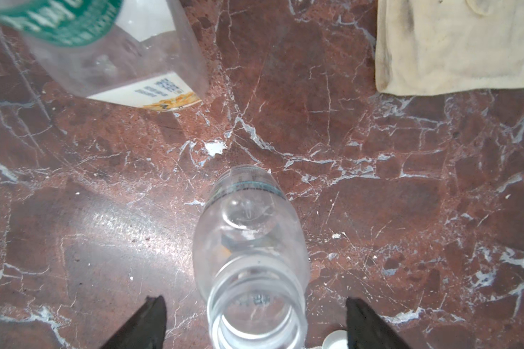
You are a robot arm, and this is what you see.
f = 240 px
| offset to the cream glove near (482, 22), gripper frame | Right by 21.6 cm, up by 10.6 cm, forward by 20.3 cm. |
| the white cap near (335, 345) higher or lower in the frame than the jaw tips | Lower. |
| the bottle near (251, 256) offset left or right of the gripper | Left by 0.2 cm. |
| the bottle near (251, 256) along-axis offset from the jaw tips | 1.4 cm. |
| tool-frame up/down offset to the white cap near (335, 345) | Down by 19.9 cm. |
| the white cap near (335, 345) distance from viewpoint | 27.2 cm. |
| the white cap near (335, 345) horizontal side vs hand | Right. |
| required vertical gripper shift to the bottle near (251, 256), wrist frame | Up by 1.2 cm. |
